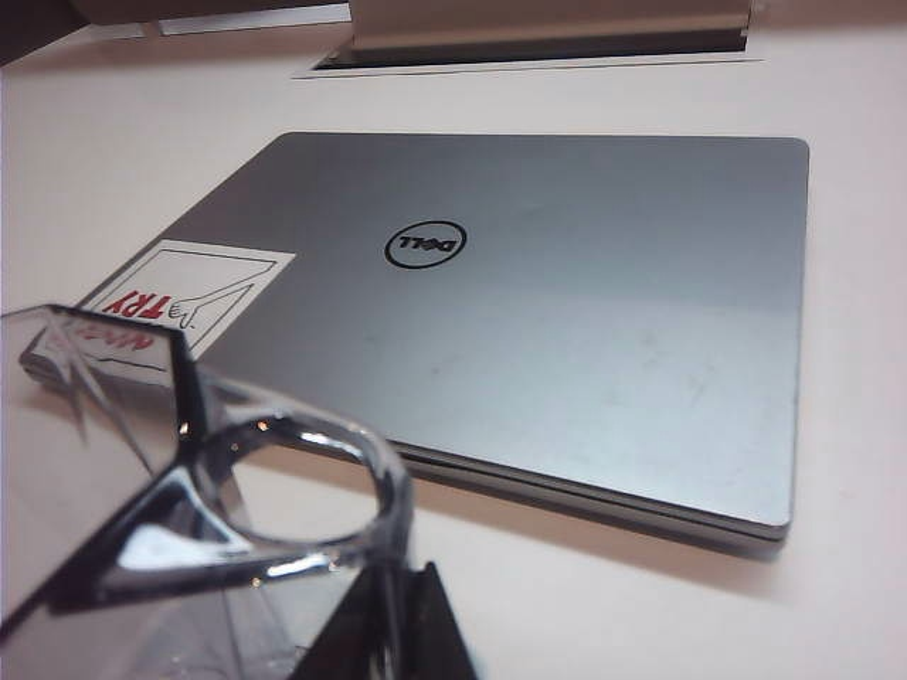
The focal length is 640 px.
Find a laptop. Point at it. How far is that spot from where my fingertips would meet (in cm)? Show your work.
Where the fingertips would meet: at (401, 588), depth ≈ 9.6 cm
Laptop: at (559, 315), depth ≈ 25.4 cm
Forward = object depth − fingertip depth = 25.4 − 9.6 = 15.8 cm
Right of the fingertips ≈ 4.7 cm
Down from the fingertips ≈ -4.6 cm
Distance = √(forward² + right² + down²) = √(15.8² + 4.7² + (-4.6)²) = 17.1 cm
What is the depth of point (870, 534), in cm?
18.9
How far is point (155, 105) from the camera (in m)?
0.602
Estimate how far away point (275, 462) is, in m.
0.249
